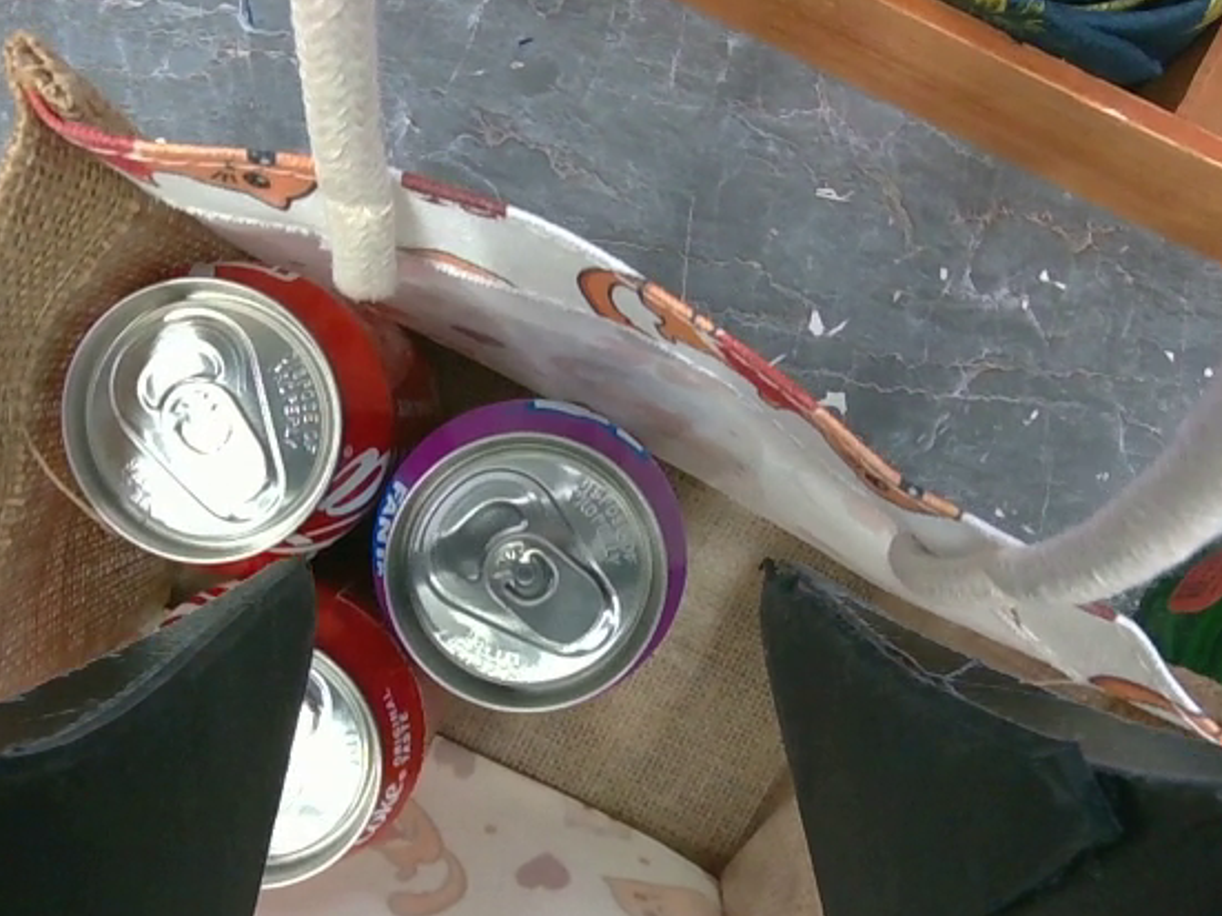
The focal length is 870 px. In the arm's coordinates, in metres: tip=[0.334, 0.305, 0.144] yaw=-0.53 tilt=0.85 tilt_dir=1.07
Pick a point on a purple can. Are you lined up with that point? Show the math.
Purple can: pixel (531, 557)
Where the gripper would land if it went straight down: (537, 578)
Gap right in the picture: about -0.001 m
Gap up in the picture: about 0.004 m
Picture right, in the arm's axes = (cos(yaw), sin(yaw)) = (cos(-0.53), sin(-0.53)) = (0.863, -0.506)
Picture up, in the arm's axes = (-sin(yaw), cos(yaw)) = (0.506, 0.863)
Move = gap right * picture right + gap up * picture up = -0.001 * (0.863, -0.506) + 0.004 * (0.506, 0.863) = (0.001, 0.004) m
New position = tip + move = (0.334, 0.305) + (0.001, 0.004) = (0.335, 0.309) m
Distance to move = sqrt(0.001^2 + 0.004^2) = 0.004 m
Lined up (within 0.02 m)? 0.004 < 0.02, so yes
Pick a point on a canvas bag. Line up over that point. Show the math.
Canvas bag: pixel (568, 327)
Where the gripper would land if it went straight down: (537, 578)
Gap right in the picture: about 0.006 m
Gap up in the picture: about 0.047 m
Picture right, in the arm's axes = (cos(yaw), sin(yaw)) = (cos(-0.53), sin(-0.53)) = (0.863, -0.506)
Picture up, in the arm's axes = (-sin(yaw), cos(yaw)) = (0.506, 0.863)
Move = gap right * picture right + gap up * picture up = 0.006 * (0.863, -0.506) + 0.047 * (0.506, 0.863) = (0.029, 0.038) m
New position = tip + move = (0.334, 0.305) + (0.029, 0.038) = (0.363, 0.343) m
Distance to move = sqrt(0.029^2 + 0.038^2) = 0.048 m
Lined up already (within 0.02 m)? 0.048 >= 0.02, so no
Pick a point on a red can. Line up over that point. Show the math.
Red can: pixel (205, 420)
Where the gripper would land if it went straight down: (537, 578)
Gap right in the picture: about -0.062 m
Gap up in the picture: about 0.029 m
Picture right, in the arm's axes = (cos(yaw), sin(yaw)) = (cos(-0.53), sin(-0.53)) = (0.863, -0.506)
Picture up, in the arm's axes = (-sin(yaw), cos(yaw)) = (0.506, 0.863)
Move = gap right * picture right + gap up * picture up = -0.062 * (0.863, -0.506) + 0.029 * (0.506, 0.863) = (-0.039, 0.056) m
New position = tip + move = (0.334, 0.305) + (-0.039, 0.056) = (0.295, 0.361) m
Distance to move = sqrt((-0.039)^2 + 0.056^2) = 0.068 m
Lined up already (within 0.02 m)? 0.068 >= 0.02, so no
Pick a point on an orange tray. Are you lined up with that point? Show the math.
Orange tray: pixel (901, 47)
Where the gripper would land if it went straight down: (537, 578)
Gap right in the picture: about 0.095 m
Gap up in the picture: about 0.132 m
Picture right, in the arm's axes = (cos(yaw), sin(yaw)) = (cos(-0.53), sin(-0.53)) = (0.863, -0.506)
Picture up, in the arm's axes = (-sin(yaw), cos(yaw)) = (0.506, 0.863)
Move = gap right * picture right + gap up * picture up = 0.095 * (0.863, -0.506) + 0.132 * (0.506, 0.863) = (0.149, 0.066) m
New position = tip + move = (0.334, 0.305) + (0.149, 0.066) = (0.483, 0.371) m
Distance to move = sqrt(0.149^2 + 0.066^2) = 0.163 m
Lined up (within 0.02 m)? 0.163 >= 0.02, so no
